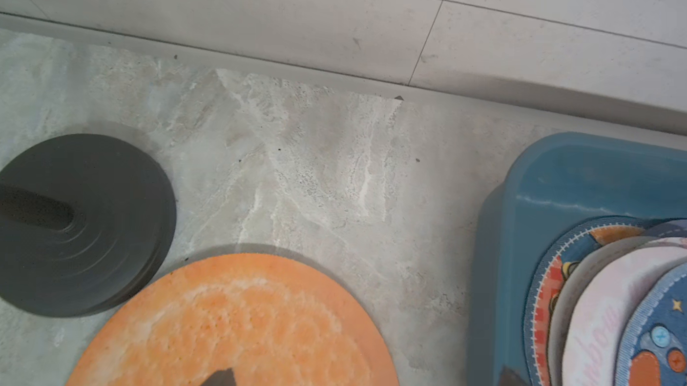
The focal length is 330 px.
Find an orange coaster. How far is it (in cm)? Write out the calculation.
Pixel: (254, 314)
Opposite edges: (78, 363), (392, 363)
Apparent size = 392 − 78 = 314 px
Physical size ≈ 19.2 cm
Depth = focal length × physical size / apparent size = 330 × 19.2 / 314 = 20.2 cm
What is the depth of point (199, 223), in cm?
22.6
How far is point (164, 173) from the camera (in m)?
0.228
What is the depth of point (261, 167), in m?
0.239
